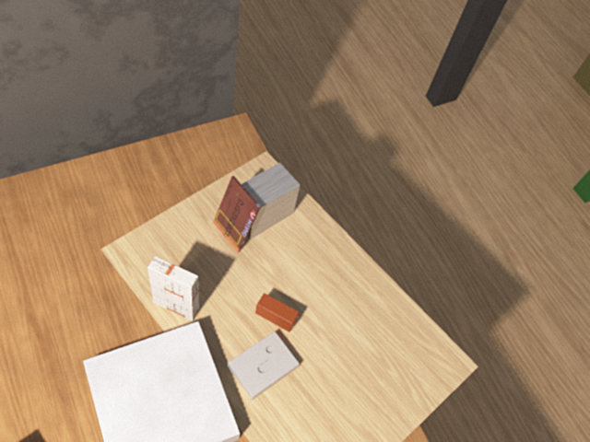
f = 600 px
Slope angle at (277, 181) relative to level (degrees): 0
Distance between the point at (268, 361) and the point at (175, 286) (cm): 16.3
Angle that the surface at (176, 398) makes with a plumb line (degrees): 90
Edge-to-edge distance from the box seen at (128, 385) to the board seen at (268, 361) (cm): 2.0
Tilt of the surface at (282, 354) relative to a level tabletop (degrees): 0
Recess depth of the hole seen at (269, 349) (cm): 0.4
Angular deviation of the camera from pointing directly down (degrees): 33
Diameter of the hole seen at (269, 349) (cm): 1.0
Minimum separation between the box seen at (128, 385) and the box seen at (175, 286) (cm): 1.6
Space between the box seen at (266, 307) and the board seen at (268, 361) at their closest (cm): 1.5
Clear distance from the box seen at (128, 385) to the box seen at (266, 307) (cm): 8.3
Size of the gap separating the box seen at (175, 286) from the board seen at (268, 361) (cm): 8.2
